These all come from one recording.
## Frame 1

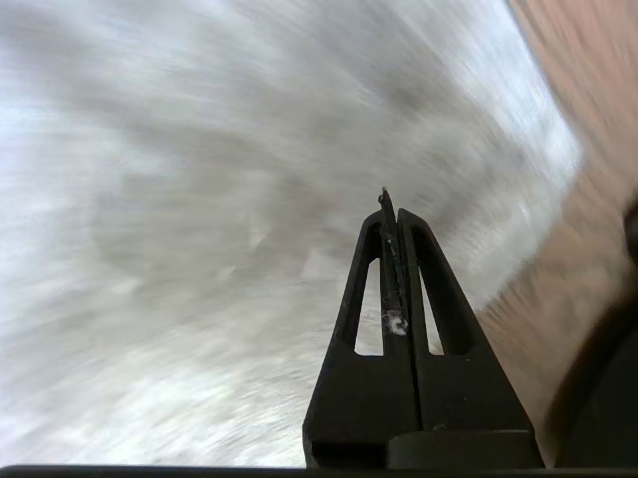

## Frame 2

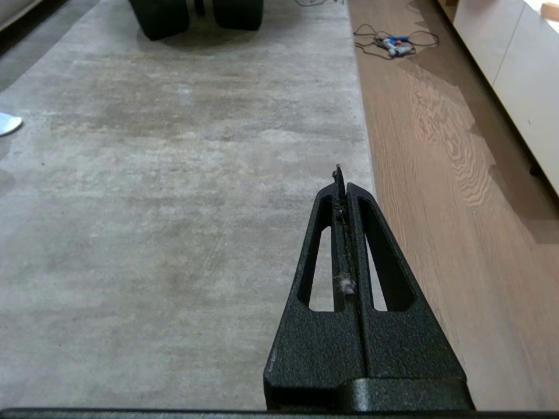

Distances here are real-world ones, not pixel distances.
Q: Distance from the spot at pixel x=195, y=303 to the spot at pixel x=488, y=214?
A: 847 millimetres
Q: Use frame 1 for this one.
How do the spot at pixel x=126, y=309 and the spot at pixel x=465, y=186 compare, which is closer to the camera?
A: the spot at pixel x=126, y=309
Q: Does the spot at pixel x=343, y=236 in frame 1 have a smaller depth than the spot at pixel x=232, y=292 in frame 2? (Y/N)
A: Y
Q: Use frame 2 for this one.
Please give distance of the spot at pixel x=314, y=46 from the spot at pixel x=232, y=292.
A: 1339 millimetres
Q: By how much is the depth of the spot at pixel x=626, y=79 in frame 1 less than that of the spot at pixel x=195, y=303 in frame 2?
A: 614 millimetres
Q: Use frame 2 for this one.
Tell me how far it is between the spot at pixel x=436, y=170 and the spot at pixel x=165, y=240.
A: 854 millimetres
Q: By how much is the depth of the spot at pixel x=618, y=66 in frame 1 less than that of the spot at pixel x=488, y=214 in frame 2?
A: 773 millimetres
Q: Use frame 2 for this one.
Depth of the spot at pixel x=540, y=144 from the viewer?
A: 1025 millimetres
